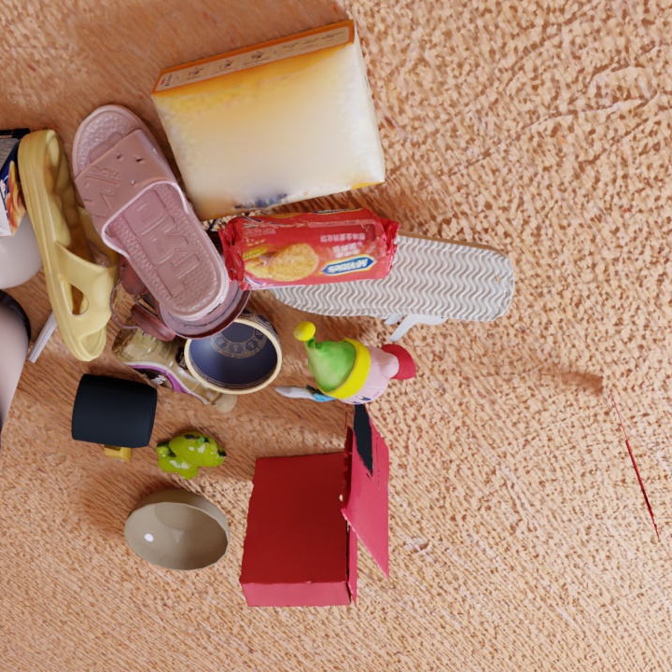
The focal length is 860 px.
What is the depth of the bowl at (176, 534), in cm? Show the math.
Opposite edges: (124, 530), (229, 531)
Actual size ≈ 15.1 cm
Apparent size = √((229 - 124)² + (531 - 530)²) = 105 px
Depth = focal length · actual size / apparent size = 860 · 15.1 / 105 = 123.7 cm
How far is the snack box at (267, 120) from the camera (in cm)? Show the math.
Opposite edges: (171, 150), (372, 98)
Actual size ≈ 20.0 cm
Apparent size = √((372 - 171)² + (150 - 98)²) = 208 px
Depth = focal length · actual size / apparent size = 860 · 20.0 / 208 = 82.7 cm
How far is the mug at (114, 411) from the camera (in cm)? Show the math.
Opposite edges: (73, 405), (154, 419)
Actual size ≈ 10.5 cm
Apparent size = √((154 - 73)² + (419 - 405)²) = 82 px
Depth = focal length · actual size / apparent size = 860 · 10.5 / 82 = 110.1 cm
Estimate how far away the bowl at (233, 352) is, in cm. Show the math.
Opposite edges: (194, 377), (277, 335)
Actual size ≈ 10.9 cm
Apparent size = √((277 - 194)² + (377 - 335)²) = 93 px
Depth = focal length · actual size / apparent size = 860 · 10.9 / 93 = 100.8 cm
